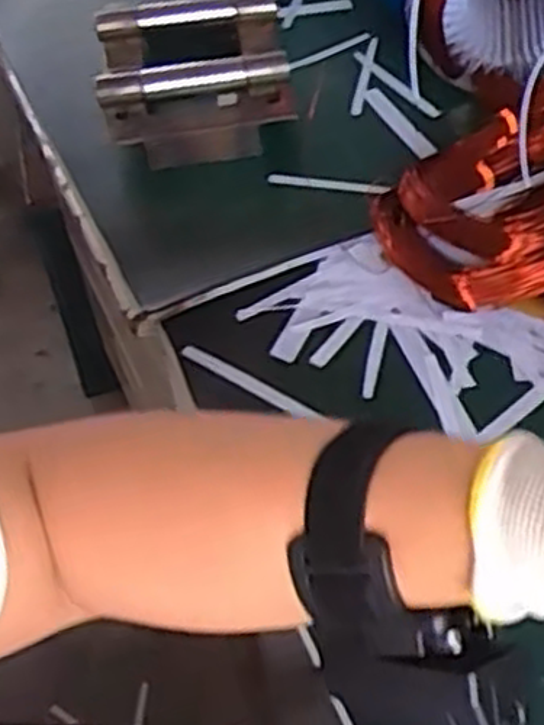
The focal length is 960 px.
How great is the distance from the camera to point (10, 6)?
855 mm

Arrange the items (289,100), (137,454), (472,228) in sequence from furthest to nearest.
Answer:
(289,100) → (472,228) → (137,454)

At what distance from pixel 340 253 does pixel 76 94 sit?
28.0cm

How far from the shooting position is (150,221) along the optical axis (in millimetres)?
647

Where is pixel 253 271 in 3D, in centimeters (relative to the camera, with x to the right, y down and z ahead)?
(-1.1, -5.7, 59.5)

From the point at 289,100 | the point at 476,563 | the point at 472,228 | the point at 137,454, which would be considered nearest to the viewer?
the point at 476,563

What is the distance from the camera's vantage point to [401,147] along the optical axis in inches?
26.45

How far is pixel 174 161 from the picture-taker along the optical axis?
672 mm

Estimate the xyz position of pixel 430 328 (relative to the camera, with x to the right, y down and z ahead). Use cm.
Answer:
(9.4, -2.1, 56.1)

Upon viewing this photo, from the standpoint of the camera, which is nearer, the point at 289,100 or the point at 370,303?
the point at 370,303

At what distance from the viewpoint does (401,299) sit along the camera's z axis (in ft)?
1.882

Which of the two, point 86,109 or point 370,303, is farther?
point 86,109

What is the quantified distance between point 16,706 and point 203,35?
35.57 inches

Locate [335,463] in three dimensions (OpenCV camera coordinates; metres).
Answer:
(0.020, 0.031, 0.304)

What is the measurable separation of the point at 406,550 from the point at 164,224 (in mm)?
400

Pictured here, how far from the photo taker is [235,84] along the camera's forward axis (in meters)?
0.671

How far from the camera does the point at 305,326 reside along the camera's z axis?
0.569 meters

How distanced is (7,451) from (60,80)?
0.487 meters

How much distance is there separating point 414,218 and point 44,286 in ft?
3.955

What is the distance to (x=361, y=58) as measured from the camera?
29.32 inches

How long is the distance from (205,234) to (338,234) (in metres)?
0.086

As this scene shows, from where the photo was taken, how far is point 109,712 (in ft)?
4.145
